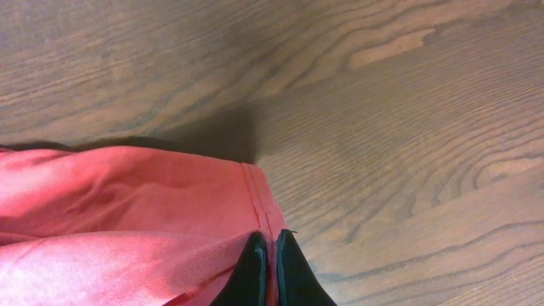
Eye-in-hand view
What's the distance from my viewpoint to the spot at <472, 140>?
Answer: about 32.0 centimetres
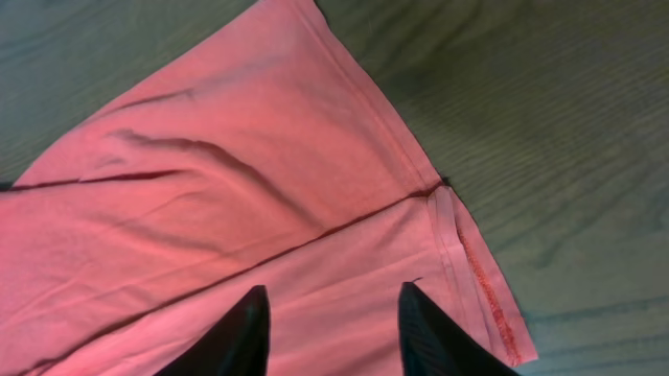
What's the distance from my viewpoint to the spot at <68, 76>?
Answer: about 35.3 centimetres
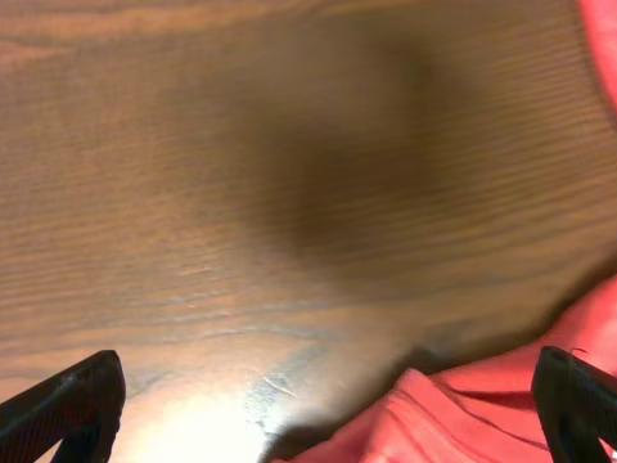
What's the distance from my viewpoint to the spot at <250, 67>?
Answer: about 23.0 centimetres
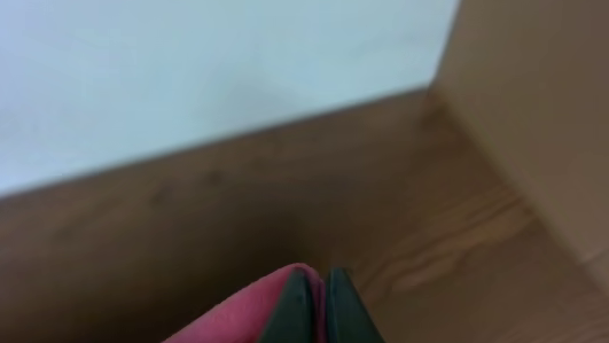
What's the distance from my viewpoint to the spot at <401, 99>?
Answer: about 71.3 centimetres
